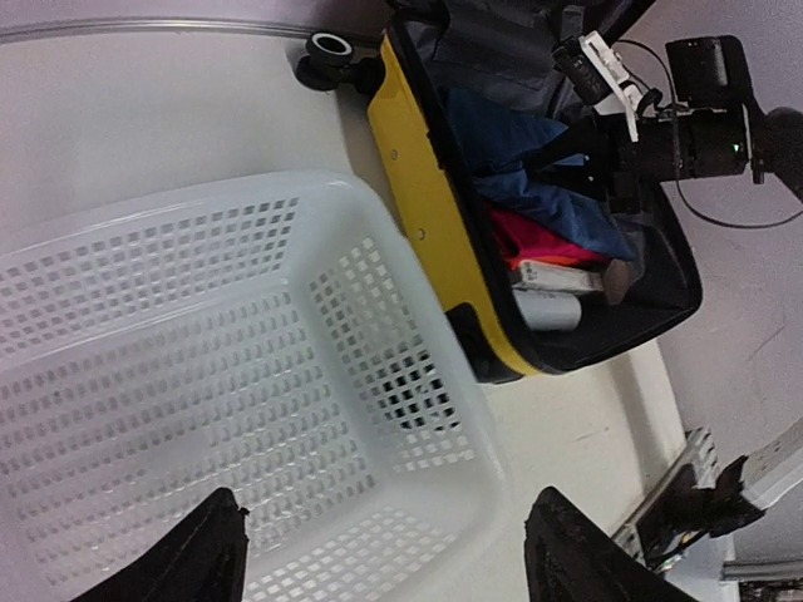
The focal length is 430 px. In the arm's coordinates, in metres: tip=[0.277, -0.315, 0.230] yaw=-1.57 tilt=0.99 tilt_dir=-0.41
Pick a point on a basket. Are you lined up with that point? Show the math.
Basket: at (244, 335)
Where the gripper would land if lowered vertically: (226, 483)
Gap right in the picture ≈ 0.003 m
Gap up in the picture ≈ 0.110 m
Picture right, in the arm's axes = (cos(yaw), sin(yaw)) = (cos(-1.57), sin(-1.57)) = (0.001, -1.000)
Picture up, in the arm's axes = (-sin(yaw), cos(yaw)) = (1.000, 0.001)
Move = gap right × picture right + gap up × picture up = 0.003 × (0.001, -1.000) + 0.110 × (1.000, 0.001) = (0.110, -0.003) m
Target = tip + move = (0.277, -0.315) + (0.110, -0.003) = (0.387, -0.318) m
Length of the move = √(0.110² + (-0.003)²) = 0.110 m
Lined up (within 0.02 m)? 0.110 ≥ 0.02, so no
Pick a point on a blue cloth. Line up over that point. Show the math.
Blue cloth: at (497, 137)
Where the gripper would land if lowered vertically: (226, 483)
Gap right in the picture ≈ 0.221 m
Gap up in the picture ≈ 0.357 m
Picture right, in the arm's axes = (cos(yaw), sin(yaw)) = (cos(-1.57), sin(-1.57)) = (0.001, -1.000)
Picture up, in the arm's axes = (-sin(yaw), cos(yaw)) = (1.000, 0.001)
Move = gap right × picture right + gap up × picture up = 0.221 × (0.001, -1.000) + 0.357 × (1.000, 0.001) = (0.357, -0.221) m
Target = tip + move = (0.277, -0.315) + (0.357, -0.221) = (0.634, -0.536) m
Length of the move = √(0.357² + (-0.221)²) = 0.420 m
Already lined up (within 0.02 m)? 0.420 ≥ 0.02, so no
